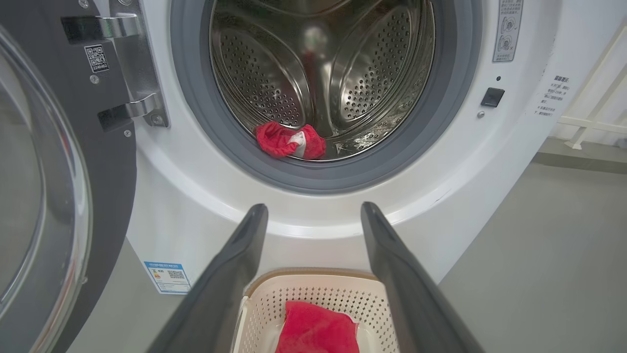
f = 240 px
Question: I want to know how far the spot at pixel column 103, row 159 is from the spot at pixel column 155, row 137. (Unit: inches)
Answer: 3.8 inches

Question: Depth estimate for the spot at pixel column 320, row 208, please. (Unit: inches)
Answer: 15.4 inches

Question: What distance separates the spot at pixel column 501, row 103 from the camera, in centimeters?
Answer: 28.6 centimeters

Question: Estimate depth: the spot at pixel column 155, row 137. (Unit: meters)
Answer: 0.300 meters

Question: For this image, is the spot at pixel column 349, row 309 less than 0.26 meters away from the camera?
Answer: no

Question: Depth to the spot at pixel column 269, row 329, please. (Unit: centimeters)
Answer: 47.0 centimeters

